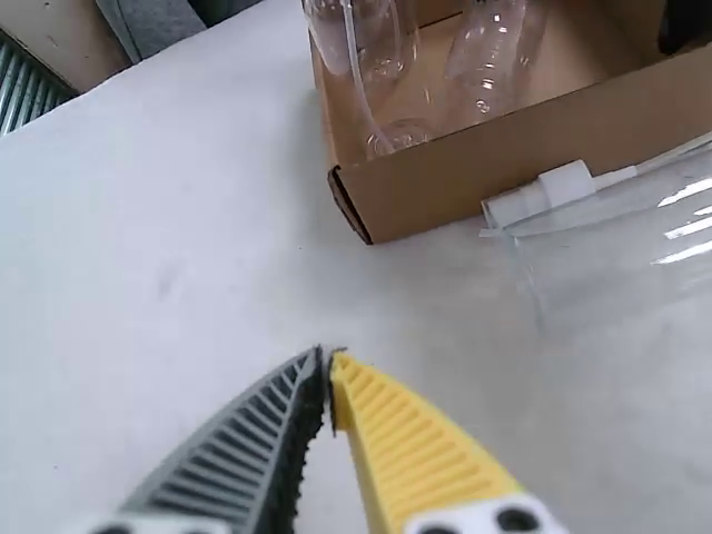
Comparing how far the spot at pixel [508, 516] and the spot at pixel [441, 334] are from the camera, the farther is the spot at pixel [441, 334].
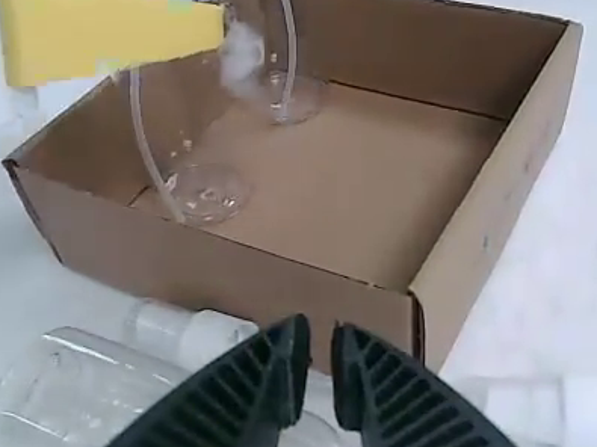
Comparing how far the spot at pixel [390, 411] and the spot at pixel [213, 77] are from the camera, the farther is the spot at pixel [213, 77].
